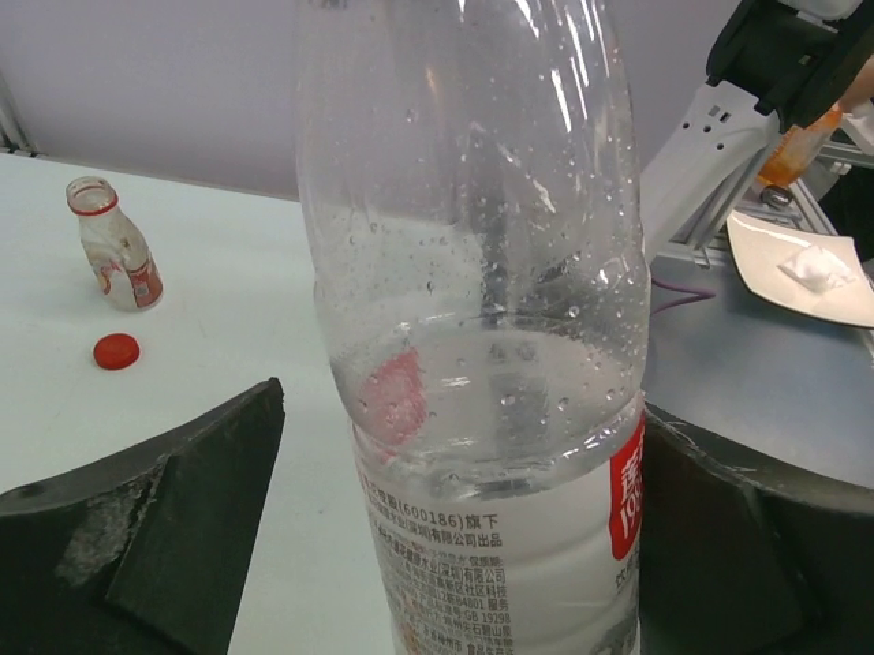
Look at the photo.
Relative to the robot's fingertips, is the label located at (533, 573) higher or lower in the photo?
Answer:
Lower.
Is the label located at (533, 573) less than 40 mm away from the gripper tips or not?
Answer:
No.
